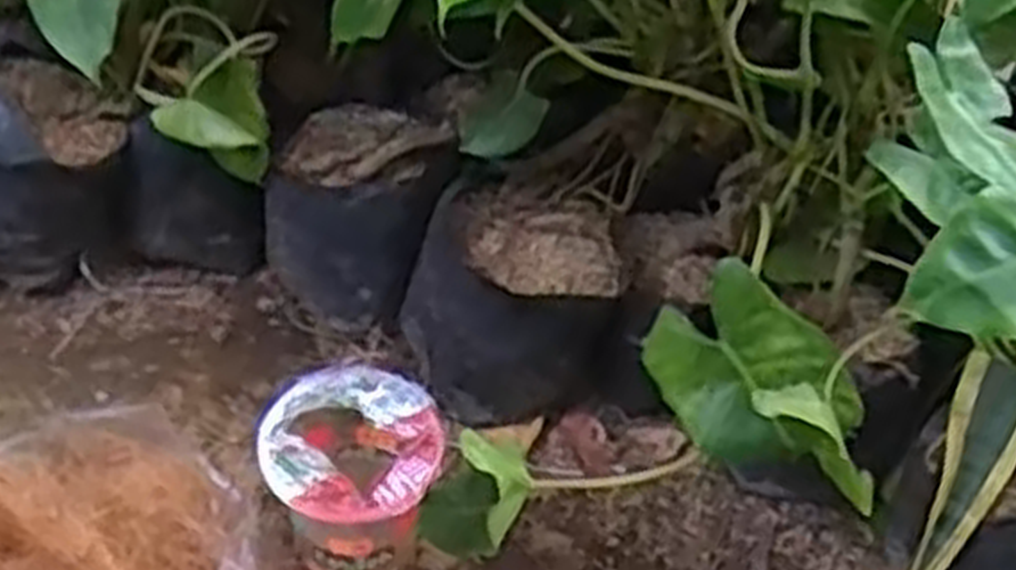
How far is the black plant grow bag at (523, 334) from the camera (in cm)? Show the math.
Edges: (499, 186), (425, 380)
Actual span: about 13.4 cm
Span in pixels = sqrt((499 - 425)^2 + (380 - 186)^2) = 208 px
Focal length: about 1290 px
Depth = focal length * actual span / span in pixels = 1290 * 13.4 / 208 = 83.1 cm
